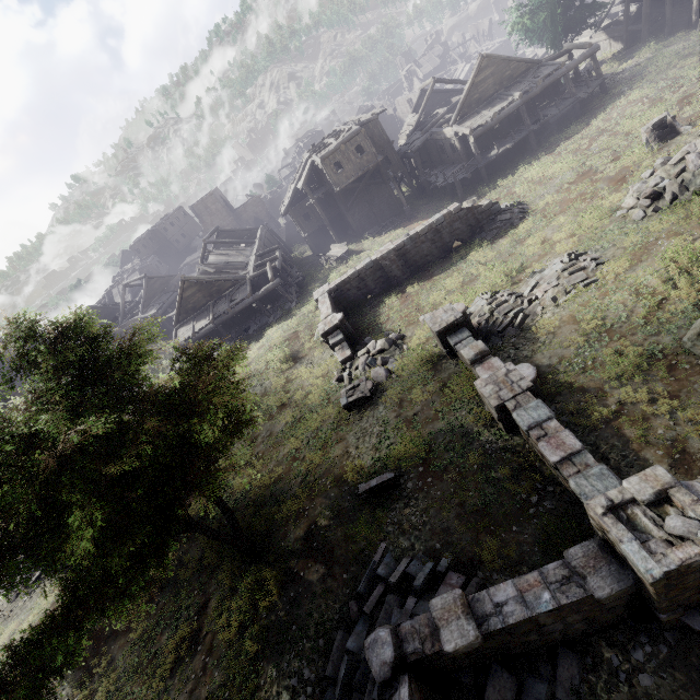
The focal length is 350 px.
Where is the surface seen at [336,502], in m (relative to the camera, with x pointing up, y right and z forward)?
(-5.22, -0.47, 11.98)

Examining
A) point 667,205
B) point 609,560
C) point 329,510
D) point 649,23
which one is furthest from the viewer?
point 649,23

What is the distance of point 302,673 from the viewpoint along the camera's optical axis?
842 centimetres

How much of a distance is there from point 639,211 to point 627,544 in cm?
1476

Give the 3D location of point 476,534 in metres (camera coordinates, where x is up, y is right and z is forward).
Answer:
(-4.80, 3.29, 9.12)

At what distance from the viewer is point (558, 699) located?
20.3ft

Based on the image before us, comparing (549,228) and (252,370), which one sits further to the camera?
(252,370)

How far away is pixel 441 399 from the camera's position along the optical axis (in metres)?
13.3

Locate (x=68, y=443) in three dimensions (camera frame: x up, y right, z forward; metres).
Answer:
(-1.64, -4.93, 6.13)

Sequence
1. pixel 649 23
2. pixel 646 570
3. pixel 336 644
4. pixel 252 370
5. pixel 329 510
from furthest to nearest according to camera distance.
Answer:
pixel 649 23
pixel 252 370
pixel 329 510
pixel 336 644
pixel 646 570

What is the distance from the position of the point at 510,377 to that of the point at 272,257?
26.7m

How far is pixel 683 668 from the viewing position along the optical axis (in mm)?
5703

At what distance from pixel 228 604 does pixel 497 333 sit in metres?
13.8

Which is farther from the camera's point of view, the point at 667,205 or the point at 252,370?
the point at 252,370

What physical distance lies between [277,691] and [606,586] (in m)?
7.87

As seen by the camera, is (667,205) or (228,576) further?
(667,205)

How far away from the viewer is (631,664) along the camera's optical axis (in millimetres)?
6086

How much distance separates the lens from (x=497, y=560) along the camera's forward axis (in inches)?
328

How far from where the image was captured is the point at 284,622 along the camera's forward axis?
9609 millimetres

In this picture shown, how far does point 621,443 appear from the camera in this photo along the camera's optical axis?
8.77 m

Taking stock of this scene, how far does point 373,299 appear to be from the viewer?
78.9 ft

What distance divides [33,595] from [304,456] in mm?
15975

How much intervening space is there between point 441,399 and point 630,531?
8.07 m
